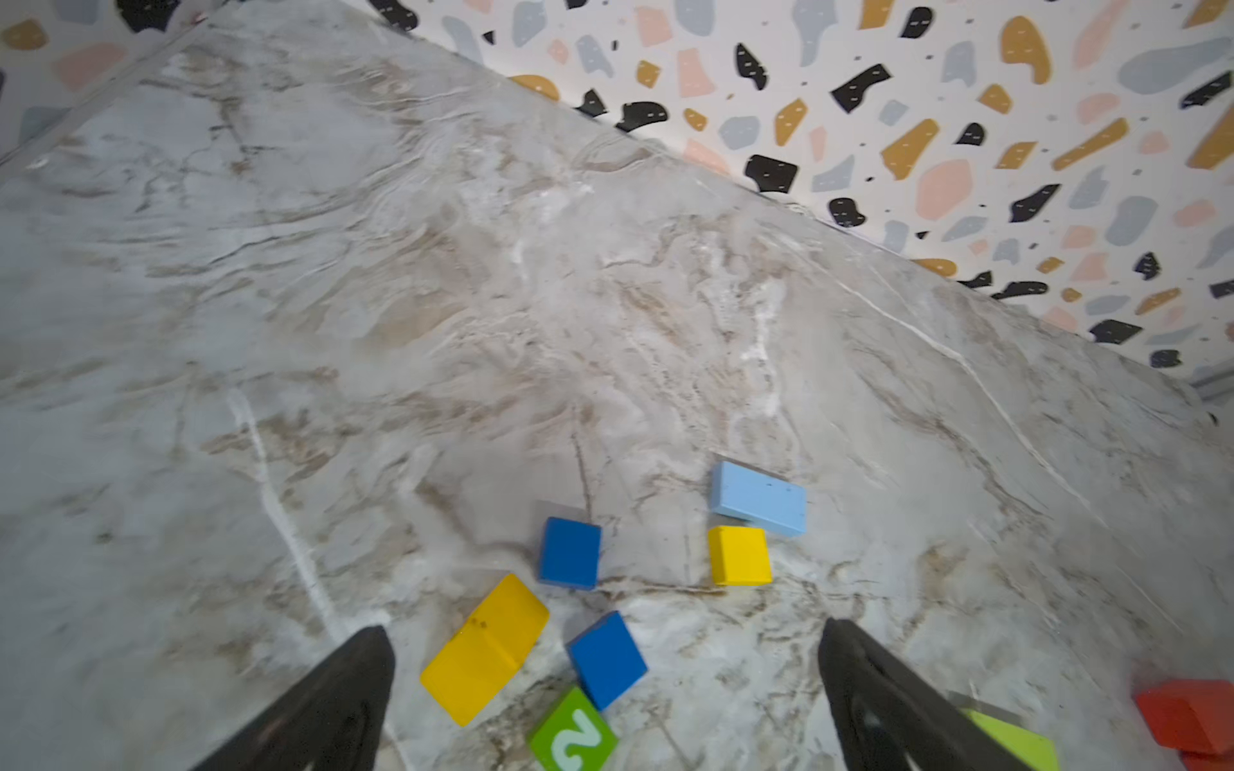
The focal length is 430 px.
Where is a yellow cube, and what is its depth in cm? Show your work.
Location: (739, 544)
Edge pixels: (710, 559), (768, 552)
Size in the image = sqrt((768 - 710)**2 + (559 - 552)**2) = 58 px
Actual size ~ 3.5 cm
Depth = focal length * actual size / size in the image = 430 * 3.5 / 58 = 25.9 cm
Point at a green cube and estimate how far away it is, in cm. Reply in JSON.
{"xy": [572, 743], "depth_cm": 19.3}
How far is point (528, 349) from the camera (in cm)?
28.8
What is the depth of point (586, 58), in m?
0.41
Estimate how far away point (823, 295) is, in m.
0.41
